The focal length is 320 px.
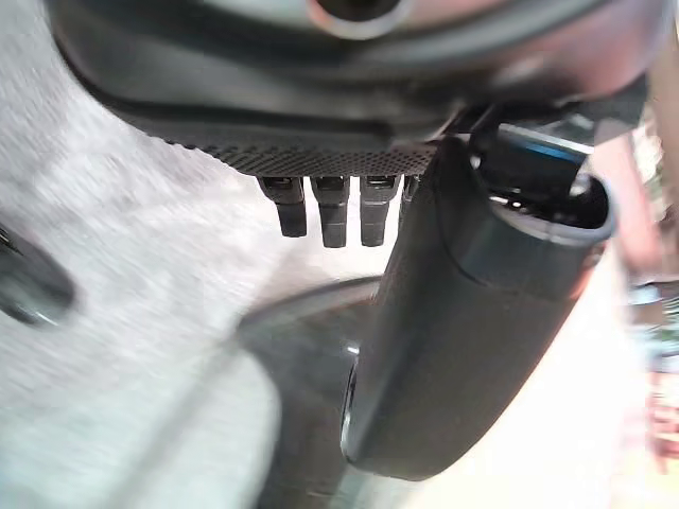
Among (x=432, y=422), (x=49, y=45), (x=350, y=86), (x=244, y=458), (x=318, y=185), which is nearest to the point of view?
(x=350, y=86)

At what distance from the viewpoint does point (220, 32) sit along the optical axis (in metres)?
0.04

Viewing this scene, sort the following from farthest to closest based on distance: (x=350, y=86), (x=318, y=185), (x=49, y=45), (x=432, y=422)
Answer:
(x=49, y=45), (x=318, y=185), (x=432, y=422), (x=350, y=86)

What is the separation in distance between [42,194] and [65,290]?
118mm

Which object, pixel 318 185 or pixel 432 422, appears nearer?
pixel 432 422

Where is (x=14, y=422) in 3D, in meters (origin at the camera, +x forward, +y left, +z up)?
(0.350, 0.377, -0.171)

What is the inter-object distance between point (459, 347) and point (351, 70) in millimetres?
50

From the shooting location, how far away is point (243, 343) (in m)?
0.52

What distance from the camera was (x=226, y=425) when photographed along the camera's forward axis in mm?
494

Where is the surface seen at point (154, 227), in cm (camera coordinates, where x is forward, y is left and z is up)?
(45.1, 27.9, 5.7)

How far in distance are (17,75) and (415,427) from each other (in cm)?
56.1

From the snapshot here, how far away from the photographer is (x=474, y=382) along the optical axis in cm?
6.6

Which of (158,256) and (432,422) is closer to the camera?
(432,422)

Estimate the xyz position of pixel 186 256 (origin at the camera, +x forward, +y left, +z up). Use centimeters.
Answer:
(47.6, 24.8, 1.8)

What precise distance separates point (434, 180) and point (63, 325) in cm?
48.3

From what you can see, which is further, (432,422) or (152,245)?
(152,245)

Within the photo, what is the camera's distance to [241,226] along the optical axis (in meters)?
0.53

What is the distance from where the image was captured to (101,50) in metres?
0.04

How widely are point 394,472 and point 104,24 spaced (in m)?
0.12

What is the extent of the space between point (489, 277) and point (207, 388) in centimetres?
52.5

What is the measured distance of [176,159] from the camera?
0.47 metres

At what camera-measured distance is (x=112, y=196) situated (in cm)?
42.1

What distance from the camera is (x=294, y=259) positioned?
1.929ft
